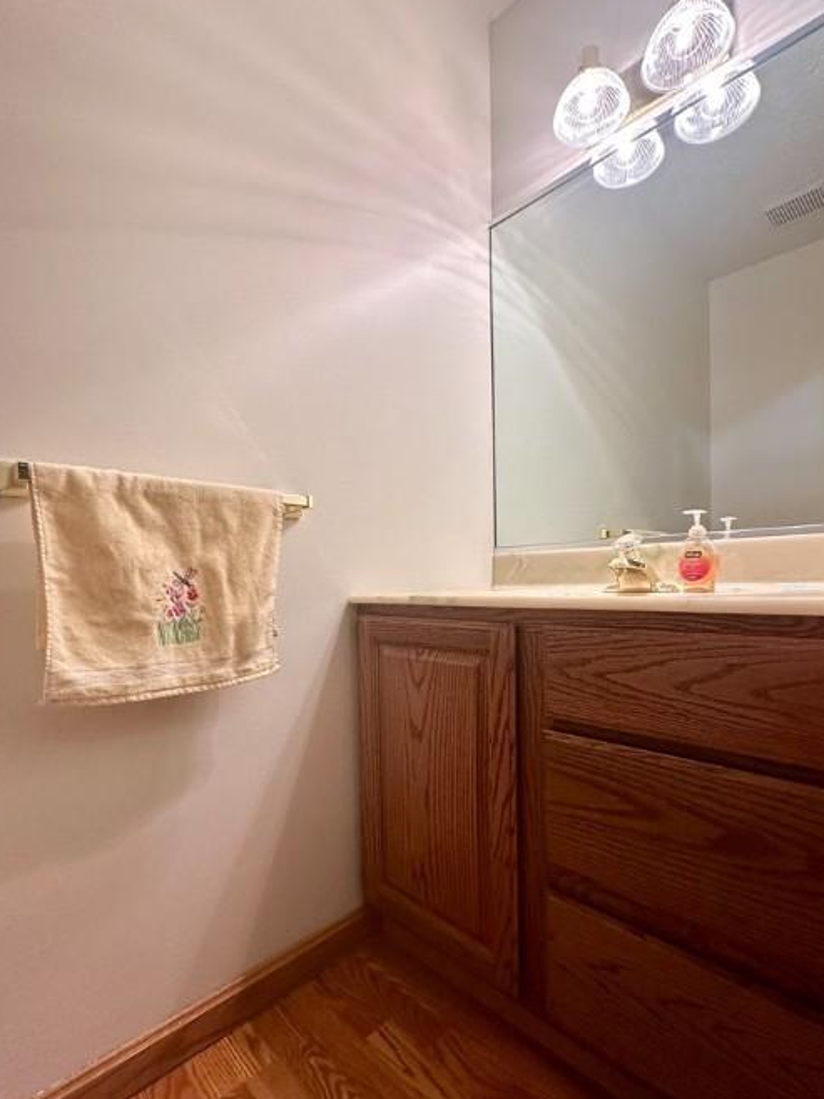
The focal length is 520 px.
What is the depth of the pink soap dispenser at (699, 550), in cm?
101.5
